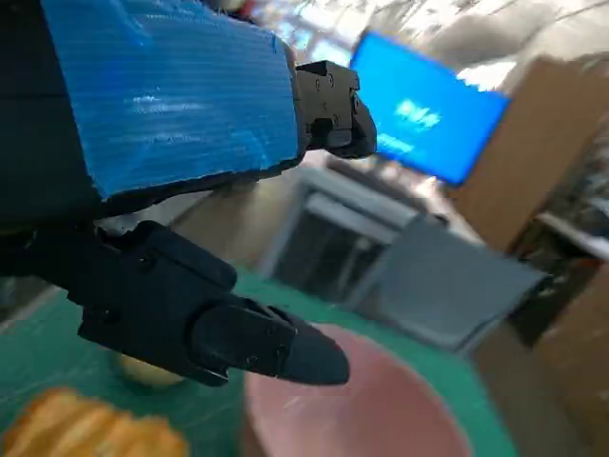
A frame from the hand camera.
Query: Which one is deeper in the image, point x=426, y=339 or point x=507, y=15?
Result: Point x=507, y=15
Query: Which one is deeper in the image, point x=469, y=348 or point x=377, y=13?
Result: Point x=377, y=13
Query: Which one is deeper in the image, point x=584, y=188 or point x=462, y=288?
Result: Point x=584, y=188
